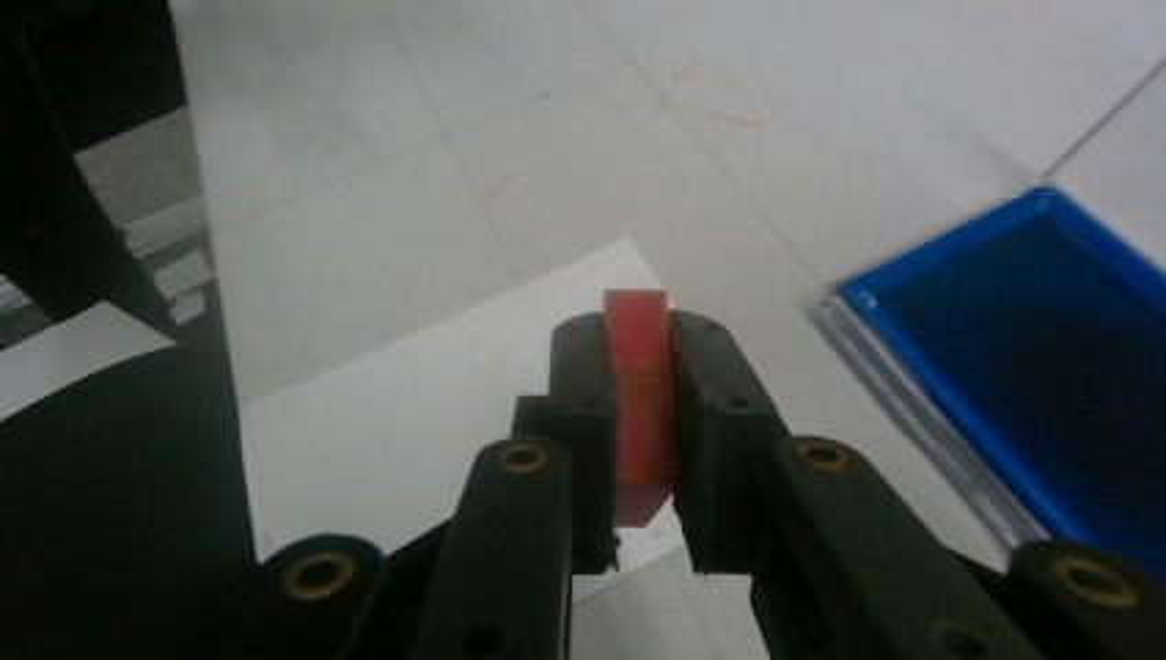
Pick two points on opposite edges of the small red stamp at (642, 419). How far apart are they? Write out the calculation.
Actual span ~ 4.1 cm
Endpoints: (634, 291), (649, 518)
Span in the image = sqrt((649 - 634)**2 + (518 - 291)**2) = 227 px
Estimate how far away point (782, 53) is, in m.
0.27
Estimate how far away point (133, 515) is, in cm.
19.0
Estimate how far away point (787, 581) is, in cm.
6.7
